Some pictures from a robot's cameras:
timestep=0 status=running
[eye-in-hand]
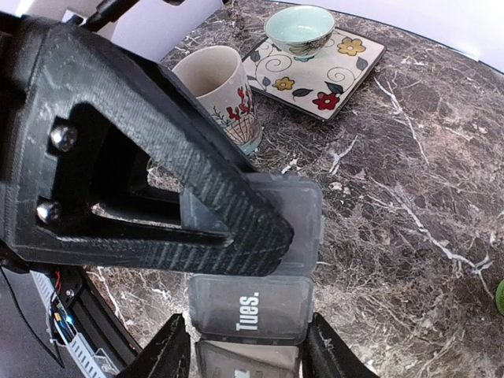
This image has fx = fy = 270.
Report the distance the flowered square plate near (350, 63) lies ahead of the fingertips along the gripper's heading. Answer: Looks like 380 mm.
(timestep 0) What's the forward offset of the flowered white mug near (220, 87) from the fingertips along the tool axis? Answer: 219 mm.
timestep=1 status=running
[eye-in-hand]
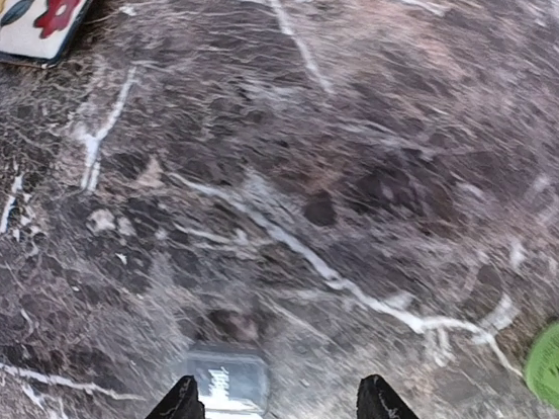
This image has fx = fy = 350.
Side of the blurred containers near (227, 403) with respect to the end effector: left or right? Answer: The answer is left.
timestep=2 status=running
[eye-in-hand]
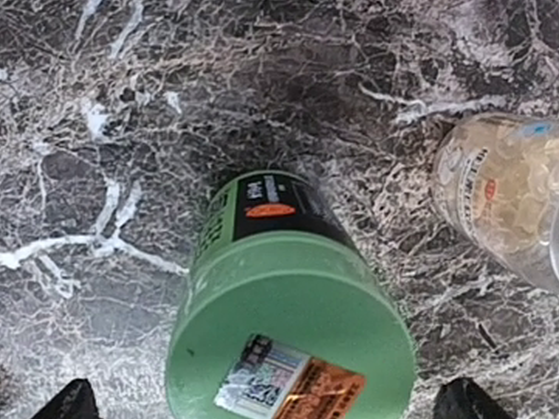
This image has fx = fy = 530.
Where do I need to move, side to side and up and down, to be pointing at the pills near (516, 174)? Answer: 69 mm right and 19 mm up, then it's aligned.
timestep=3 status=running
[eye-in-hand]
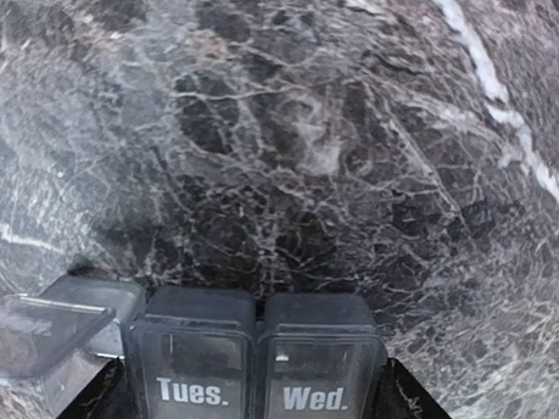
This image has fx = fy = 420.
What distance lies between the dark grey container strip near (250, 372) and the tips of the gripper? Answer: It's 13 mm.
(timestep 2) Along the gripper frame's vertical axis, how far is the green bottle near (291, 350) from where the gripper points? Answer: Target offset 12 mm up.
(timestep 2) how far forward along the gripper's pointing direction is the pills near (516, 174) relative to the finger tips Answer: About 59 mm.
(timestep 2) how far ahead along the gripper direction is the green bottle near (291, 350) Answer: Around 5 mm to go.
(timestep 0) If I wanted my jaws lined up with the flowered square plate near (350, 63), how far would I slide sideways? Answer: Just about 173 mm right.
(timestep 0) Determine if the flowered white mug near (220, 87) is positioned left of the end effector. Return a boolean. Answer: True
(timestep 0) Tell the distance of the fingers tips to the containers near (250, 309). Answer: Distance is 20 mm.
